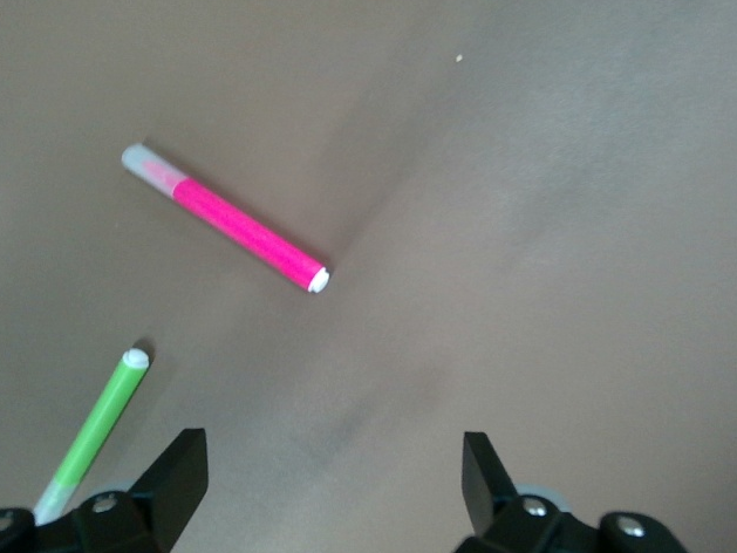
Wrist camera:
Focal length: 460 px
Roughly how much farther back than the spot at pixel (357, 36) is the spot at pixel (47, 473)?
About 2.0 inches
Roughly how much farther back than the spot at pixel (513, 63) is the green pen at (103, 424)?
About 1.7 inches
What is the distance between the camera and the spot at pixel (611, 396)?
About 9.7 inches
Quick one: depth of the spot at pixel (382, 463)?
About 10.4 inches
